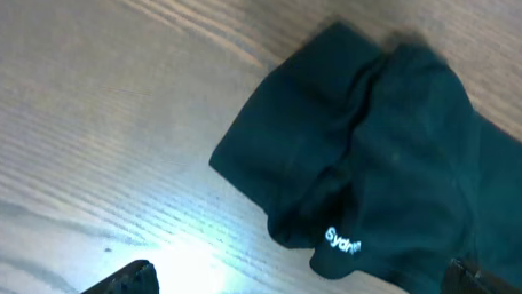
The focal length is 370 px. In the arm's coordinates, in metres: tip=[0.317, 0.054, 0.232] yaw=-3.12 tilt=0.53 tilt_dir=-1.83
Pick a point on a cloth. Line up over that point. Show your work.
Cloth: pixel (392, 182)
Spot straight below the gripper: (256, 197)
Error right in the image ≈ 0.118 m
Error up in the image ≈ 0.014 m
Image right, in the arm's axes = (cos(yaw), sin(yaw)) = (cos(-3.12), sin(-3.12)) = (-1.000, -0.022)
Image up, in the arm's axes = (-sin(yaw), cos(yaw)) = (0.022, -1.000)
Move = error right × image right + error up × image up = 0.118 × (-1.000, -0.022) + 0.014 × (0.022, -1.000) = (-0.118, -0.017) m
Target = tip + move = (0.317, 0.054) + (-0.118, -0.017) = (0.199, 0.037) m
Length of the move = √((-0.118)² + (-0.017)²) = 0.119 m
Lined up before moving (within 0.02 m)? 0.119 ≥ 0.02, so no
